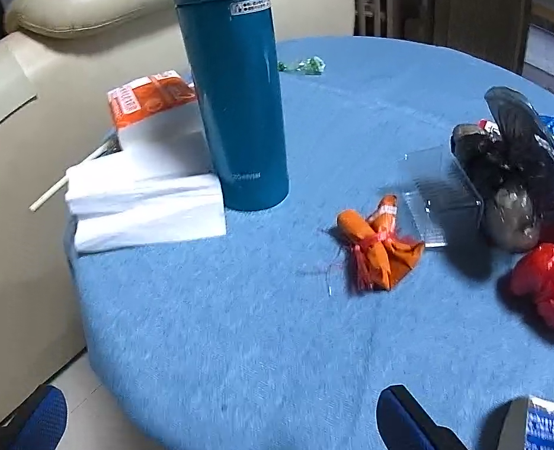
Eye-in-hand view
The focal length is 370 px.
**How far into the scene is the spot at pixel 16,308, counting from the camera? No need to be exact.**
About 48 cm from the camera.

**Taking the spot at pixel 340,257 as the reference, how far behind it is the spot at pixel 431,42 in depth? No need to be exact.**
The spot at pixel 431,42 is farther by 138 cm.

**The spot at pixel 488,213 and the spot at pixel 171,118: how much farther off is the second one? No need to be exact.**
Just about 9 cm.

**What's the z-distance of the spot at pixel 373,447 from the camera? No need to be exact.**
Roughly 18 cm from the viewpoint.

